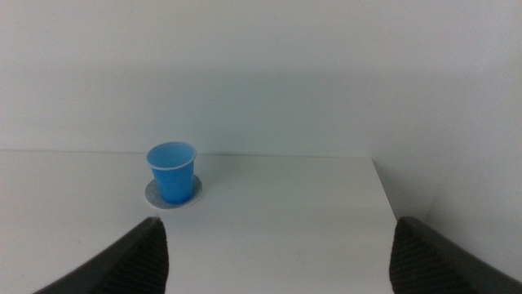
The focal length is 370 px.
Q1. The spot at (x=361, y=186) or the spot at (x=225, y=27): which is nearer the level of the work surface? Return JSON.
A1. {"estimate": "spot at (x=361, y=186)"}

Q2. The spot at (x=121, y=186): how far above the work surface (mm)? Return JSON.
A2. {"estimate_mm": 0}

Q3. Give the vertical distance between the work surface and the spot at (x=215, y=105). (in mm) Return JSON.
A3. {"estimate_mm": 110}

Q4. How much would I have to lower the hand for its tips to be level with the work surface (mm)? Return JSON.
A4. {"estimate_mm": 301}

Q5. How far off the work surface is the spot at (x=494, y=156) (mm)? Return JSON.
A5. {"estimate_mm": 74}

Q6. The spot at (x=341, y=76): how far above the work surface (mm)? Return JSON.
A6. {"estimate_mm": 163}

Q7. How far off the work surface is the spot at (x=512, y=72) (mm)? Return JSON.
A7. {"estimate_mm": 197}

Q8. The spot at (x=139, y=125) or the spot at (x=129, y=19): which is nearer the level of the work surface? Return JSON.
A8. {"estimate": "spot at (x=139, y=125)"}

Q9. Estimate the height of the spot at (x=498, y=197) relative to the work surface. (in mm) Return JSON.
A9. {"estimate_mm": 27}

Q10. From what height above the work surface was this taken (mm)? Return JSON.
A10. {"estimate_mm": 393}

